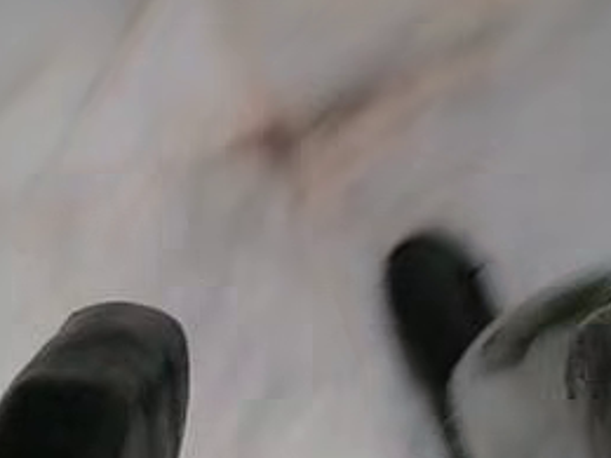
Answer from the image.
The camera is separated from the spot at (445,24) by 63.3 centimetres.
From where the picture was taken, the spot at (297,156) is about 63.9 centimetres away.
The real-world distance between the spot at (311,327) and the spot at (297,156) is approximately 11.4 centimetres.
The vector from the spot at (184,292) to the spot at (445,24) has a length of 24.6 centimetres.
